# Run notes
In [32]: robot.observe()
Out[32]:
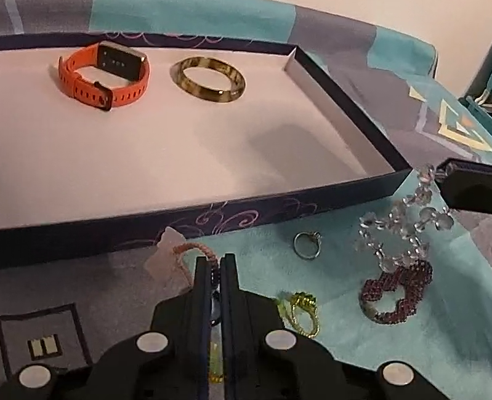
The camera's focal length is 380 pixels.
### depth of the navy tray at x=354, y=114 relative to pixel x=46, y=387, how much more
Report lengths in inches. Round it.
10

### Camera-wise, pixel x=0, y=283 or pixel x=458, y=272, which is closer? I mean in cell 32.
pixel x=0, y=283

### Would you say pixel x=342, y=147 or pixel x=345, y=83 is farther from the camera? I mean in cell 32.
pixel x=345, y=83

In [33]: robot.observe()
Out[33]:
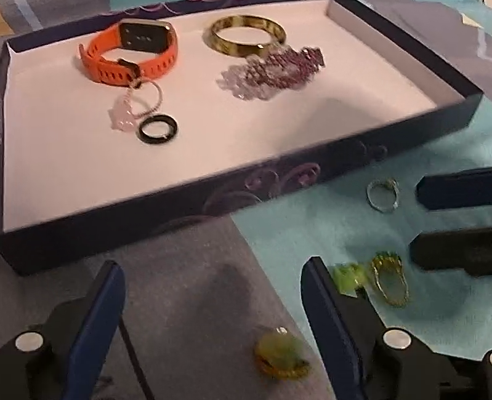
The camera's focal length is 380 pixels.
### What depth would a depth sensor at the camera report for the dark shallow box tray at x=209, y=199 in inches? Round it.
6

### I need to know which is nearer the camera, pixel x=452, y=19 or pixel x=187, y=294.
pixel x=187, y=294

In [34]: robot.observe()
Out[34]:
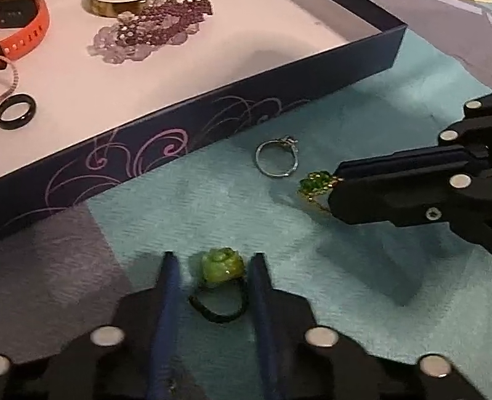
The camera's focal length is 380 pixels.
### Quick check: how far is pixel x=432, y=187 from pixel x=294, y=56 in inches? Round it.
5

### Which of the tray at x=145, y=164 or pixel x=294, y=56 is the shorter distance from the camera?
tray at x=145, y=164

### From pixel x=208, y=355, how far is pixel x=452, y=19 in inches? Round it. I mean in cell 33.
18

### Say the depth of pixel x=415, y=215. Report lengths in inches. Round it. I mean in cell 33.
7

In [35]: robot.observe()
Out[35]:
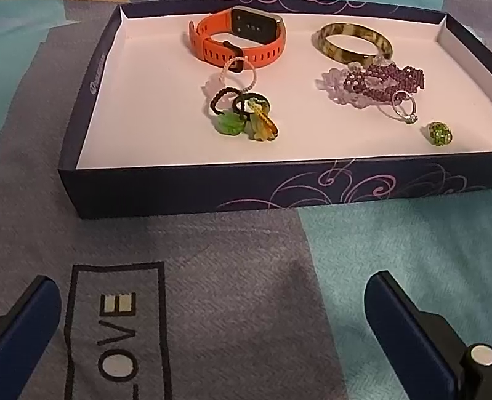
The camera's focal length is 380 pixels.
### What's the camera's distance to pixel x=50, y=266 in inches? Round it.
6

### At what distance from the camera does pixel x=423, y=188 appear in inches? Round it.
7

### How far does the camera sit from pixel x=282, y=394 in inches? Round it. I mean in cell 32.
3

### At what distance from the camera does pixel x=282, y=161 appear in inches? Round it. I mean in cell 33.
6

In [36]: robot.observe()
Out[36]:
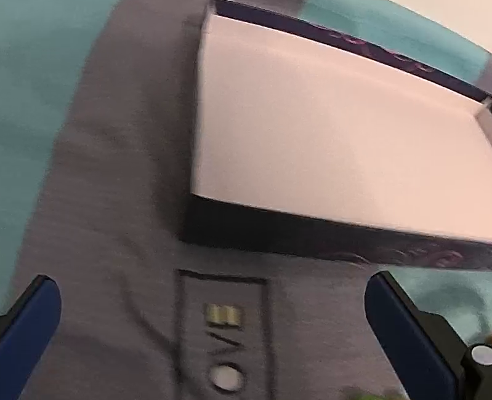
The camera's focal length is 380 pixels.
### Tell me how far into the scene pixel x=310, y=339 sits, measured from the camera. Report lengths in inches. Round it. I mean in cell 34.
3

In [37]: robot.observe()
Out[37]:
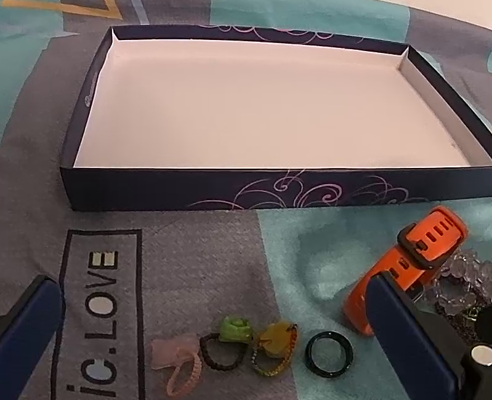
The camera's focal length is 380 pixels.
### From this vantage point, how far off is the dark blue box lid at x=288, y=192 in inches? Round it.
8

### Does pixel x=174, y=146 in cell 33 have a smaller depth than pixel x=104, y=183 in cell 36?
No

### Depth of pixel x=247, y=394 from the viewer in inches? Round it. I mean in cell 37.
6

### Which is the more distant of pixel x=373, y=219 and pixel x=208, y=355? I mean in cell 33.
pixel x=373, y=219

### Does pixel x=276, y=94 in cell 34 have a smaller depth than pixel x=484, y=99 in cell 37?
Yes

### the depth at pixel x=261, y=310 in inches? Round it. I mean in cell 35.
6

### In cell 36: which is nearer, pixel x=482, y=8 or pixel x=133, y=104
pixel x=133, y=104

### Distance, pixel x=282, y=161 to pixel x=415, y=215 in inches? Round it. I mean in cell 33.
3

